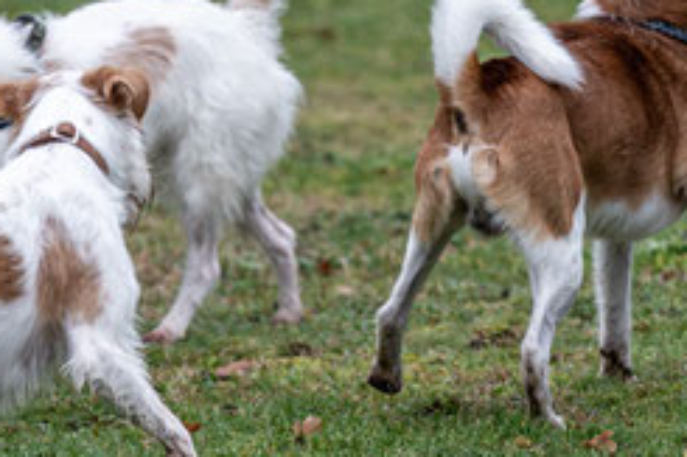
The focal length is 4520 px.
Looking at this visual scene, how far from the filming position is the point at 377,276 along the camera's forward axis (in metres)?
19.5

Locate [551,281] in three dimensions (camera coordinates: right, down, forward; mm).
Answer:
(644, 165, 14057)

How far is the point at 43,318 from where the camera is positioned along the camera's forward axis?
41.5 ft

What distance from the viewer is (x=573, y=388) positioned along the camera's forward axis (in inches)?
615

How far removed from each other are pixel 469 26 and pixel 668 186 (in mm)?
1295

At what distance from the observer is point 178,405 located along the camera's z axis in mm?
15811

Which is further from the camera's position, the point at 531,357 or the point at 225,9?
the point at 225,9

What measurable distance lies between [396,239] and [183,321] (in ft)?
8.82

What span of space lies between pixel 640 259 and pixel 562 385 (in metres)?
3.94

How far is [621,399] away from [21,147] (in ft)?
9.19

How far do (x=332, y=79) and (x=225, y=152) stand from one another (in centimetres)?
829

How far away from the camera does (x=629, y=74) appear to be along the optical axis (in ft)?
49.2

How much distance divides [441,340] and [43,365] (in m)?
4.52

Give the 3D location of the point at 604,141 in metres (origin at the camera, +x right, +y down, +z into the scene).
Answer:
(0.84, -0.28, 14.60)

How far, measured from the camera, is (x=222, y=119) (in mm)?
18208

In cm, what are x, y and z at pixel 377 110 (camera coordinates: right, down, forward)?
(19, -66, 2524)

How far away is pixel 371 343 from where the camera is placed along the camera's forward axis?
1730cm

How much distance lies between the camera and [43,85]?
45.0ft

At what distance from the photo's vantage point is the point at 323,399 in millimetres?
15661
